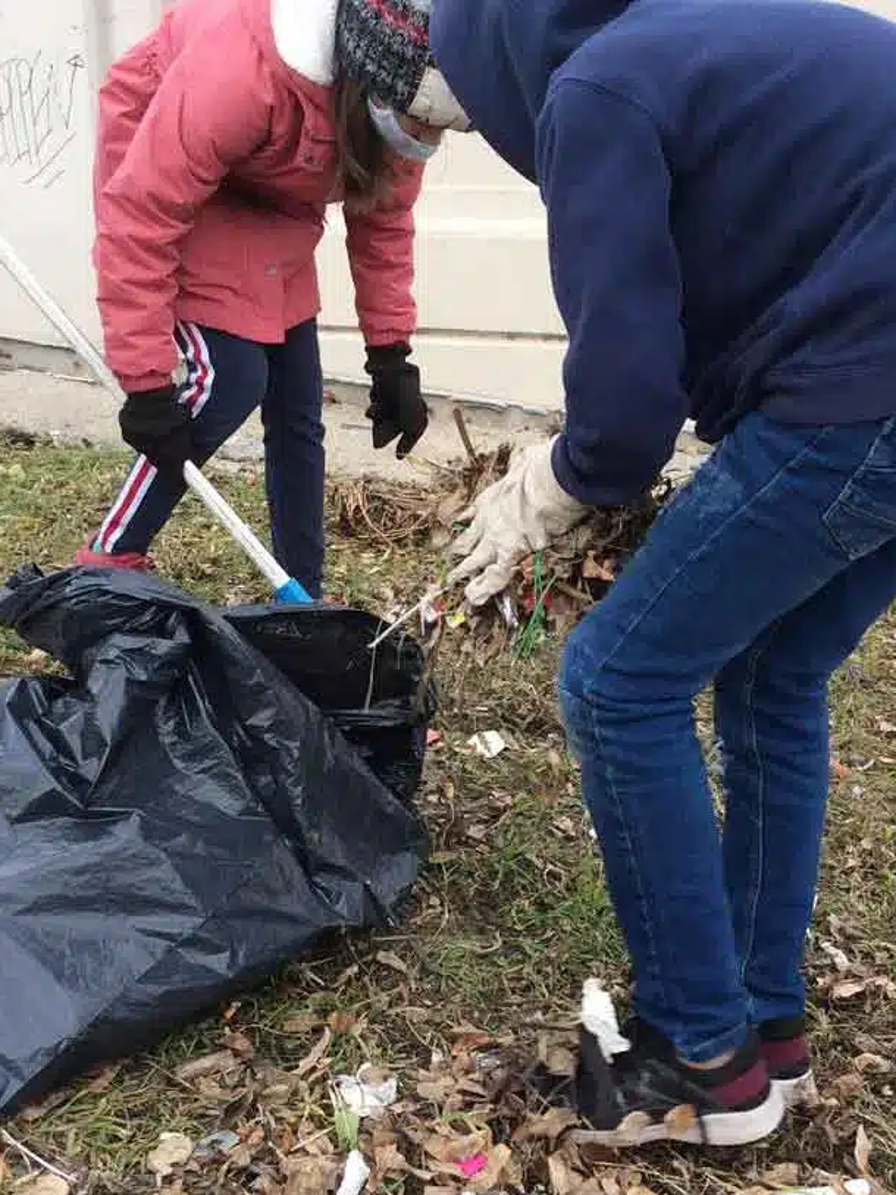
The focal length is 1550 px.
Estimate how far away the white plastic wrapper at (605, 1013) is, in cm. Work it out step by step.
Opposite edges: (584, 980), (614, 1056)
True size ≈ 11.8 cm
Size in the image = √((614 - 584)² + (1056 - 980)²) = 82 px
Depth = focal length × true size / size in the image = 1550 × 11.8 / 82 = 223.0 cm
